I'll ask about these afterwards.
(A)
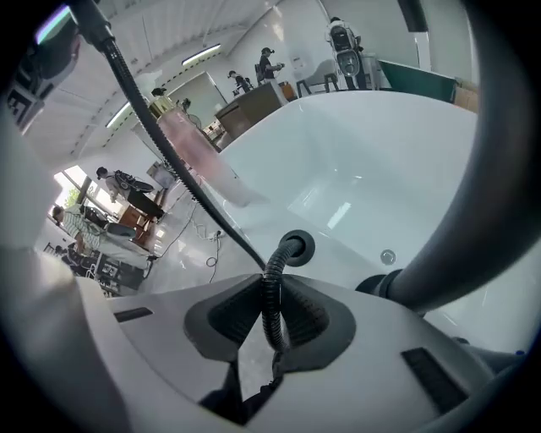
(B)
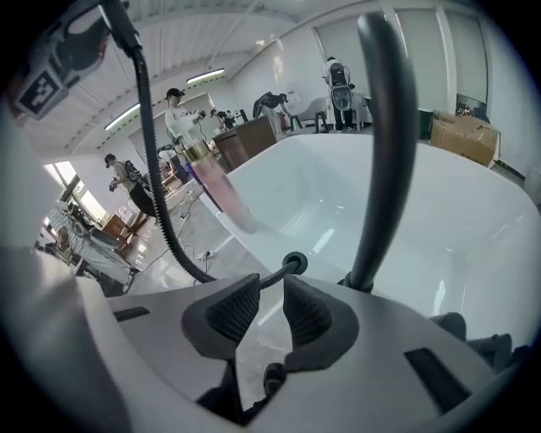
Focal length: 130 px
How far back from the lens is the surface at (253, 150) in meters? About 1.355 m.
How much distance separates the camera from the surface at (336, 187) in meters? About 0.752 m.
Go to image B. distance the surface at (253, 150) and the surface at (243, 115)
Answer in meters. About 0.659 m.
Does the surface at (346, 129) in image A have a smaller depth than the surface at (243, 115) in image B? Yes.
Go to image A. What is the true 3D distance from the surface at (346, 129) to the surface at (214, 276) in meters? About 1.302 m.
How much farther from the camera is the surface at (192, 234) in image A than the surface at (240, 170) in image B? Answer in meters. 0.699 m.
